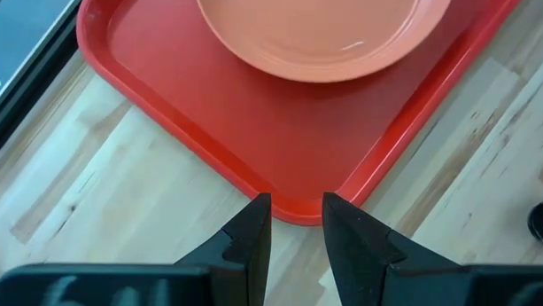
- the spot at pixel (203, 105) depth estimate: 31 cm
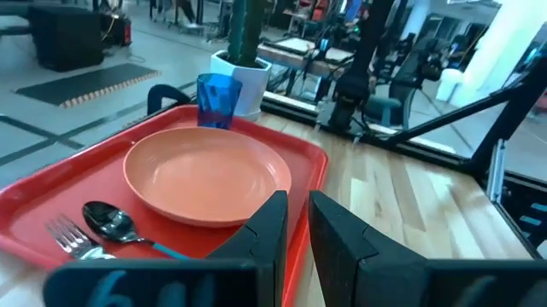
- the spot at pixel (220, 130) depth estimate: 54 cm
